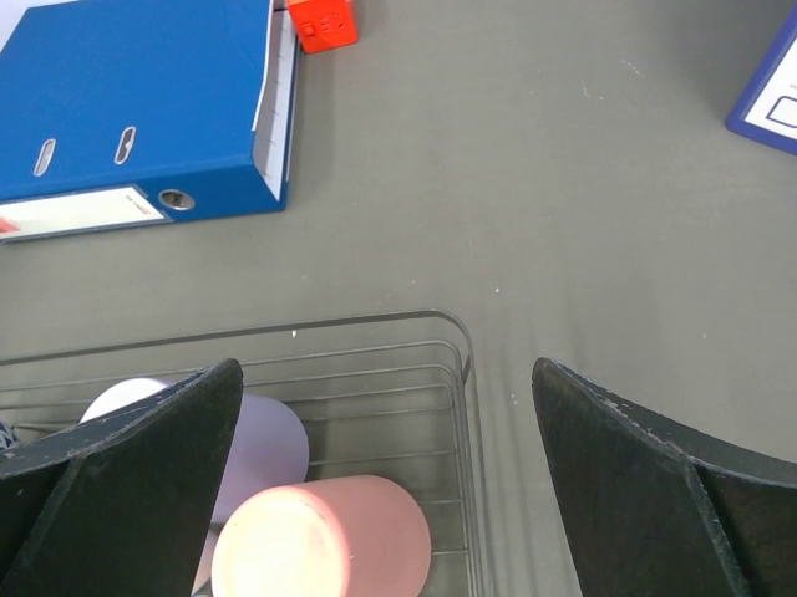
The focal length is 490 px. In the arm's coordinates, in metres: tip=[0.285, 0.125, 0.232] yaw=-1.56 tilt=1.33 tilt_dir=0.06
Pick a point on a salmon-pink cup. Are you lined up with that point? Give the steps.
Salmon-pink cup: at (350, 535)
Spot straight below the gripper: (452, 465)
Offset right in the picture ~ -0.031 m
Offset up in the picture ~ -0.046 m
Picture right, in the arm's axes = (cos(yaw), sin(yaw)) = (cos(-1.56), sin(-1.56)) = (0.011, -1.000)
Picture up, in the arm's axes = (-sin(yaw), cos(yaw)) = (1.000, 0.011)
Move = offset right * picture right + offset up * picture up = -0.031 * (0.011, -1.000) + (-0.046) * (1.000, 0.011) = (-0.046, 0.030) m
New position = tip + move = (0.285, 0.125) + (-0.046, 0.030) = (0.239, 0.155) m
Length of the move = sqrt((-0.046)**2 + 0.030**2) = 0.055 m
Lined up (within 0.02 m)? 0.055 >= 0.02, so no
